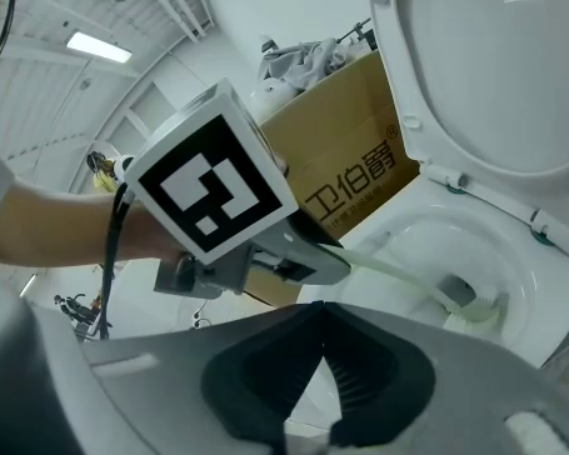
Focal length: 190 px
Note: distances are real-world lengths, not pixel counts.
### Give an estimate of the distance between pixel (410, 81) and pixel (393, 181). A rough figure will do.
My estimate is 277 millimeters.

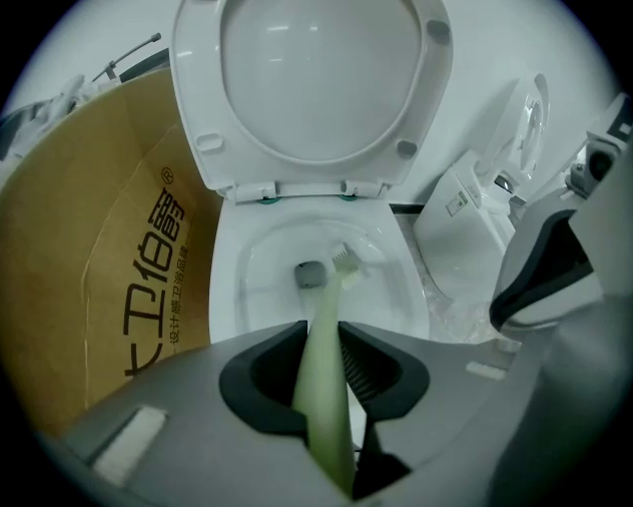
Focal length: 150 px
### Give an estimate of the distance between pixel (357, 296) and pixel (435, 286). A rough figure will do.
My estimate is 636 millimeters.

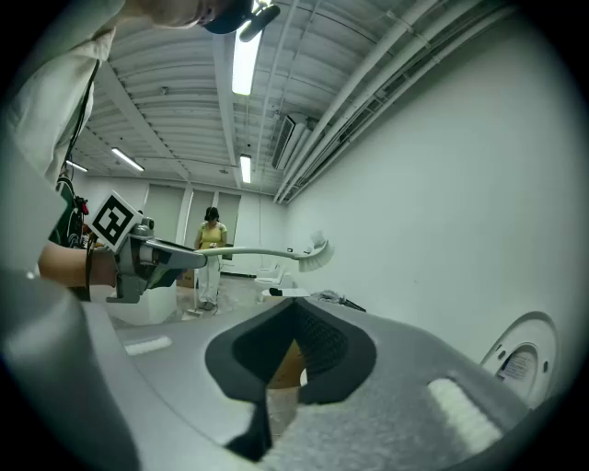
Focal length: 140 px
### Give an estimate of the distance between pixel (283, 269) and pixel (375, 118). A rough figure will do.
My estimate is 2660 millimeters.

